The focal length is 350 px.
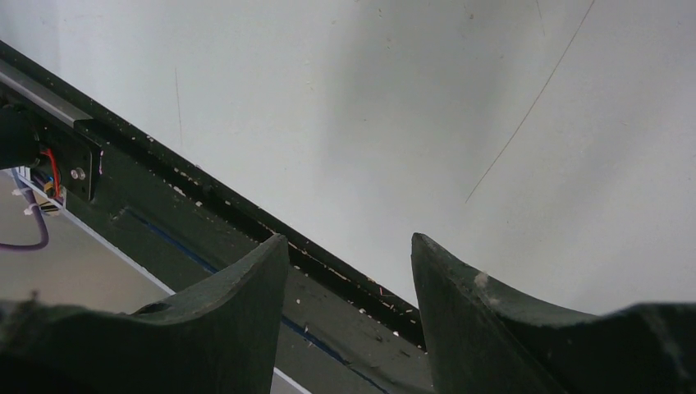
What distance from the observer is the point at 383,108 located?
0.24 m

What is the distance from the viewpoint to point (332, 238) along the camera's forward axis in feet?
0.94

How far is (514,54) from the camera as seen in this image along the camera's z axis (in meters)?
0.20

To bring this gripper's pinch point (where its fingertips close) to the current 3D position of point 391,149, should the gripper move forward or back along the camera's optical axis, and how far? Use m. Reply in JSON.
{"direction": "forward", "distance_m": 0.095}

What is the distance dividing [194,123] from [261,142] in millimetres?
72

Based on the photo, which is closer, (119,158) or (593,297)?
(593,297)

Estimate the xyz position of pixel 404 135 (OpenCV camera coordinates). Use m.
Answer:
(0.036, -0.043, 0.237)

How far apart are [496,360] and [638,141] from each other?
0.19 metres

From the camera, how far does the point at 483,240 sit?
0.778ft

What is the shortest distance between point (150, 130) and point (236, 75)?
0.391ft

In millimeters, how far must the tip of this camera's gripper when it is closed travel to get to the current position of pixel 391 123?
115

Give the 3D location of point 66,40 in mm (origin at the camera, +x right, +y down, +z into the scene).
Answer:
(-276, -153, 339)

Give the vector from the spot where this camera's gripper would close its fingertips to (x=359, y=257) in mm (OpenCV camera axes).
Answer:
(8, 30, 131)

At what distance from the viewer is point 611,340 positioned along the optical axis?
0.130 ft

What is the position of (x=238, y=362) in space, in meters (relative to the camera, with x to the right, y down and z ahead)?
(-0.026, 0.038, 0.082)

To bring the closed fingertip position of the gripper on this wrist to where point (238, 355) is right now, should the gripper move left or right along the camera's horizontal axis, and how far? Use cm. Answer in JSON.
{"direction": "left", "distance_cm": 2.6}

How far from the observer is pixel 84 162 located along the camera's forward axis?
1.203 feet

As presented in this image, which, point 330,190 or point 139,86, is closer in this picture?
point 330,190

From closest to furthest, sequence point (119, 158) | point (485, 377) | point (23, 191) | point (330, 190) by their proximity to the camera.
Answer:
1. point (485, 377)
2. point (330, 190)
3. point (119, 158)
4. point (23, 191)

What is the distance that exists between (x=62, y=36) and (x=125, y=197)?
0.17 m

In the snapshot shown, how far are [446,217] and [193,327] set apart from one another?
20.6 centimetres

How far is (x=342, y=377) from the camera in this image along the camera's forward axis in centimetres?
32.1

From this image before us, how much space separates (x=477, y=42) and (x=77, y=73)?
37.5 centimetres

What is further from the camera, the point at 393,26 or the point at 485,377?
the point at 393,26

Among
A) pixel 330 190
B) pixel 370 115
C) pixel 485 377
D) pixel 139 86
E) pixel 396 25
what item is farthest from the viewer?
pixel 139 86

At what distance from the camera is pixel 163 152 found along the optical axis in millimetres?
339

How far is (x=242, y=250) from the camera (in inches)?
12.83
